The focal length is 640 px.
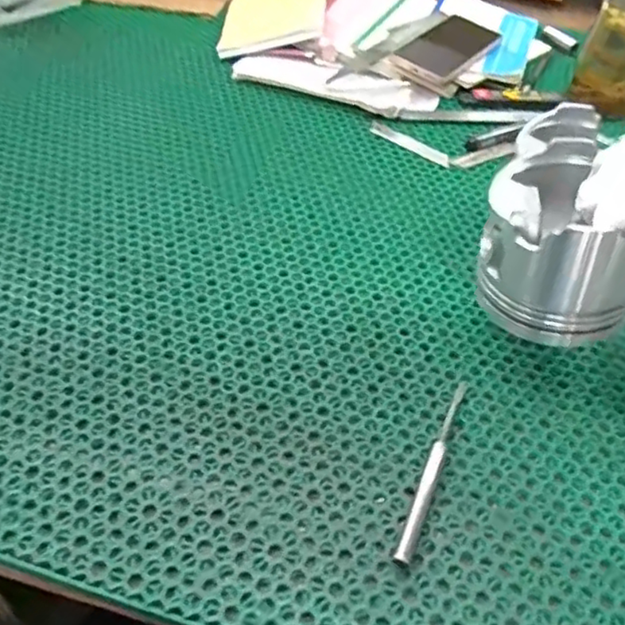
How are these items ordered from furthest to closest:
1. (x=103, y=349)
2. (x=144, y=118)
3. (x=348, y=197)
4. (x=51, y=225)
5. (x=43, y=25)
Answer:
(x=43, y=25) > (x=144, y=118) > (x=348, y=197) > (x=51, y=225) > (x=103, y=349)

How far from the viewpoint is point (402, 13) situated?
2.764 feet

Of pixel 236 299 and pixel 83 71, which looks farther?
pixel 83 71

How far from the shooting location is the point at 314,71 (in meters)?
0.763

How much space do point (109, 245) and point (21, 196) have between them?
10.4 cm

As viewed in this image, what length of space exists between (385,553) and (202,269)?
0.278 meters

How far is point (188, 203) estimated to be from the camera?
605mm

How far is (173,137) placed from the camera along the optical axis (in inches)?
26.81

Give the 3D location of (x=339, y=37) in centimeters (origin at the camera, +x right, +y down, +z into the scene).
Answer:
(3.4, -33.9, 78.6)

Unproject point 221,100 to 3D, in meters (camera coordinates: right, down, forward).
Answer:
(-0.105, -0.244, 0.732)

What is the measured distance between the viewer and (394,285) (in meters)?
0.546

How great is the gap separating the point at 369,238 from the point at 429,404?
18.4cm

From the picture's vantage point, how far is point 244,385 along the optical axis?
0.465 metres

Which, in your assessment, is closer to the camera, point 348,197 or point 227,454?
point 227,454

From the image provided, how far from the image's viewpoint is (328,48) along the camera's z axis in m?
0.774

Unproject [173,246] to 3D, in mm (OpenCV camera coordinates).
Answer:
(-123, -59, 561)

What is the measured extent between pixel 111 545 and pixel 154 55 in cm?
61.3

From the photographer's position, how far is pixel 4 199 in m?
0.580

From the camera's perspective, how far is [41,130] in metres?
0.641

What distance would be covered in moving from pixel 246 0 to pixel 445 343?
0.595m

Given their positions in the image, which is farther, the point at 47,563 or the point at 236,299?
the point at 236,299

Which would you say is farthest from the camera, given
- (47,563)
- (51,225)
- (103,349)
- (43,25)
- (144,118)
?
(43,25)

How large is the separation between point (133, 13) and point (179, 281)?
0.518m
